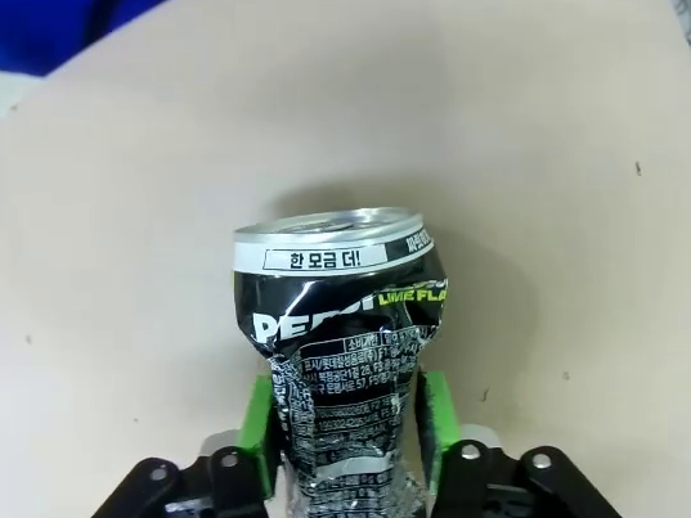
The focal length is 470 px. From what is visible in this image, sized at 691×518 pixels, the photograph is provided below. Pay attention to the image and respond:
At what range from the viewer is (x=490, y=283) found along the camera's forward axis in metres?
0.161

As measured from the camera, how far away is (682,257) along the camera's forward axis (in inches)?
6.09

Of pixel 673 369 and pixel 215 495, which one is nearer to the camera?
pixel 215 495

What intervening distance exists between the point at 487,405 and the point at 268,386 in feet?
0.286

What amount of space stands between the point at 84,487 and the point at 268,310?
17.2 cm

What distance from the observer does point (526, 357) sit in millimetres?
165

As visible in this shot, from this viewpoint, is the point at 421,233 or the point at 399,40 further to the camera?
the point at 399,40

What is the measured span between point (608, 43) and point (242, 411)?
7.93 inches

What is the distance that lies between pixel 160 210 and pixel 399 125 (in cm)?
9.2

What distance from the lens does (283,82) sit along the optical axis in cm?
15.4

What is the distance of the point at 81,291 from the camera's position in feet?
0.561

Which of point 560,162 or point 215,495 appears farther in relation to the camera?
point 560,162

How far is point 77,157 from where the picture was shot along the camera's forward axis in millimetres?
162

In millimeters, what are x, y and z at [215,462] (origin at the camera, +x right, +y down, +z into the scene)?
(-30, 47, 98)

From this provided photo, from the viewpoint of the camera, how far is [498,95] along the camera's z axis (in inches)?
5.91

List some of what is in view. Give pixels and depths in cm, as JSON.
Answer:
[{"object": "silver crushed can", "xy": [341, 370], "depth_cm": 11.3}]

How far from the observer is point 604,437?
169 millimetres

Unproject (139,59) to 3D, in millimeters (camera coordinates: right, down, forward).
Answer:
(-77, -76, 154)
